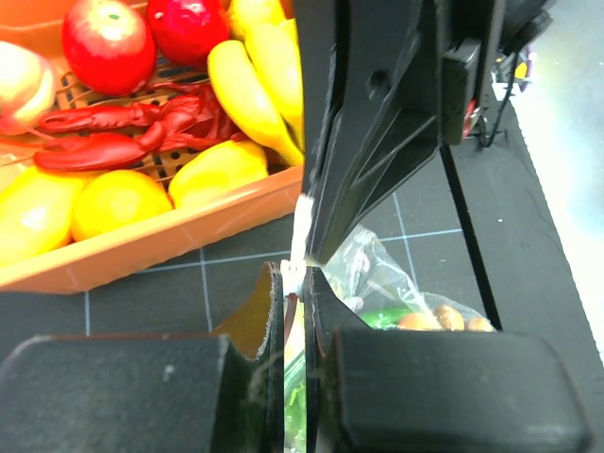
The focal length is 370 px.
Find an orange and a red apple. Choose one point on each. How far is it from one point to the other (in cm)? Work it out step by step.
Orange: pixel (118, 198), depth ≈ 27.2 cm
Red apple: pixel (109, 52), depth ≈ 31.8 cm
Difference in the image plane ≈ 13.4 cm
Depth difference = 31.8 - 27.2 = 4.6 cm
Straight-line distance = sqrt(difference in the image plane^2 + depth difference^2) = sqrt(13.4^2 + 4.6^2) = 14.2 cm
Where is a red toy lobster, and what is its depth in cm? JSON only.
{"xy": [192, 120], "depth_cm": 33.0}
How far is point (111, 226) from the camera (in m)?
0.267
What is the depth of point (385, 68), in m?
0.115
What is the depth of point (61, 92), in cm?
36.7
